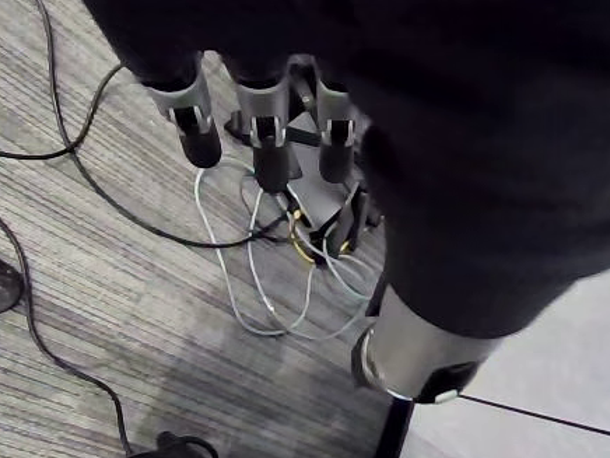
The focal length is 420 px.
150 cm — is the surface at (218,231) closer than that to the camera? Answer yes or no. yes
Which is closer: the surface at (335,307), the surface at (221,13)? the surface at (221,13)
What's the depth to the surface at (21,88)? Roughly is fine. about 52 cm
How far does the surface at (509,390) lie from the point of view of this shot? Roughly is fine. about 66 cm
